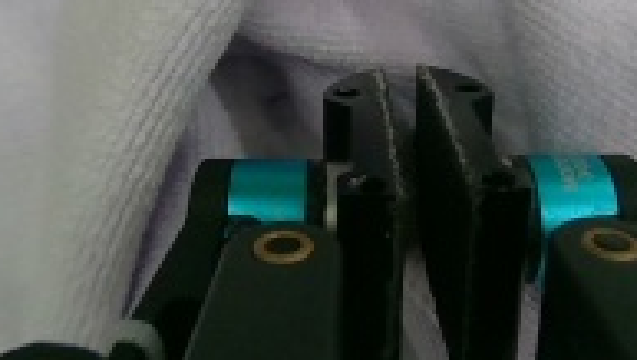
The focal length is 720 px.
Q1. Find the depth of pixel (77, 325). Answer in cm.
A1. approx. 9.4 centimetres

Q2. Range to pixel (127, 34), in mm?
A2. approx. 96 millimetres

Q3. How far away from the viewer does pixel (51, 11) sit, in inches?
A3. approx. 5.4 inches

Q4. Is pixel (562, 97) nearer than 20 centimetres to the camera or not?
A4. yes

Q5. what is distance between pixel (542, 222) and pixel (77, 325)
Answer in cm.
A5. approx. 5.9 centimetres

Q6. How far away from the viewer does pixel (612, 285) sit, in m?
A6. approx. 0.065 metres

